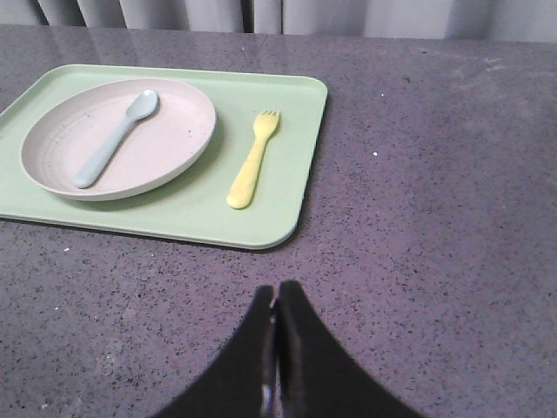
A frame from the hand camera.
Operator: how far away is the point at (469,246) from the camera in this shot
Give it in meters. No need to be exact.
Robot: 0.35 m
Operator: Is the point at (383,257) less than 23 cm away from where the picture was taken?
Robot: no
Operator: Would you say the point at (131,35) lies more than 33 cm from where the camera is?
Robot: yes
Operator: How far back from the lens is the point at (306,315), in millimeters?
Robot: 93 mm
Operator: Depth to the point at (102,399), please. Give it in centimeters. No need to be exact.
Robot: 28 cm
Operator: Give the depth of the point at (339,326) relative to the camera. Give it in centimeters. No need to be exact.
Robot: 31 cm
